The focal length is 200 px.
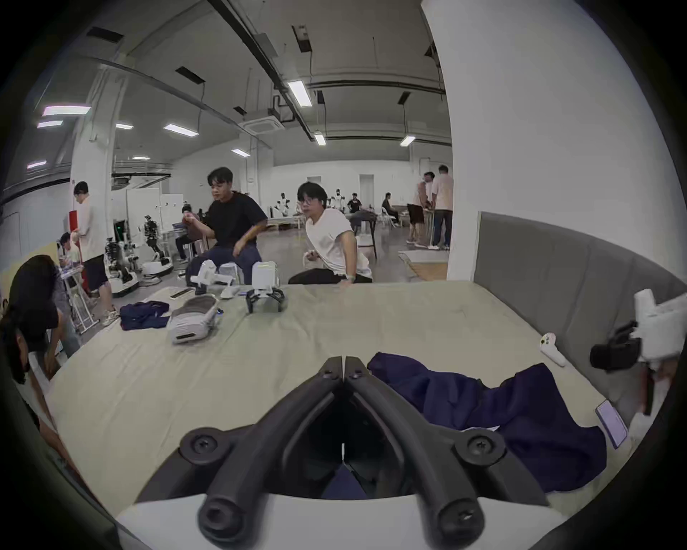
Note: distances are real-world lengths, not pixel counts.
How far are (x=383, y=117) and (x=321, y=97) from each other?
2.853m

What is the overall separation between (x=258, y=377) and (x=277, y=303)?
1.369 ft

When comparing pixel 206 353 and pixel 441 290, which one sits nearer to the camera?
pixel 206 353

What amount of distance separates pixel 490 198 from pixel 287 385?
1217 mm

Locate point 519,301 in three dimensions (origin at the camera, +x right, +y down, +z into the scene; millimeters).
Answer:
(709, 106, 619)

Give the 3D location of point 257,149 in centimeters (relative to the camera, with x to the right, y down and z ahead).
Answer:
(-371.5, -545.9, 718.5)

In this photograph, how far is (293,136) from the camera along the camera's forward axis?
23.305 feet

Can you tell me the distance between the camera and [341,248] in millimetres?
1329

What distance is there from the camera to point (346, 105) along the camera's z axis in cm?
624.1

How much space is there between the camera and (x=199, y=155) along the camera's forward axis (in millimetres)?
6711

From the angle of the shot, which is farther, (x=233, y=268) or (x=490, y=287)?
(x=233, y=268)

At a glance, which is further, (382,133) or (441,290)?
(382,133)

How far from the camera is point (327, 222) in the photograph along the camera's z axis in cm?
132.5

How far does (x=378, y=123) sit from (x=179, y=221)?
8.305 meters

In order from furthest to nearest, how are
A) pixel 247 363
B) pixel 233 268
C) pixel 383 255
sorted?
pixel 383 255 > pixel 233 268 > pixel 247 363

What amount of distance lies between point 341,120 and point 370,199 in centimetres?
394.0

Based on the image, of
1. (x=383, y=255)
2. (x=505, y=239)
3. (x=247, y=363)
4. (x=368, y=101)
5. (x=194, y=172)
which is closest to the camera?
(x=247, y=363)

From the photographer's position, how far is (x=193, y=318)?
0.555m

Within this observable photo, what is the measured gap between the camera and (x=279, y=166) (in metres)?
7.526

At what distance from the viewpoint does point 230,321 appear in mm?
682

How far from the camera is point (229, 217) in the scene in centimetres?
144.7

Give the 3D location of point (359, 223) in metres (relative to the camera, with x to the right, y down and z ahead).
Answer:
(0.225, -0.767, 2.956)

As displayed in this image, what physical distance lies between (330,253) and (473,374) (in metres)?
1.115
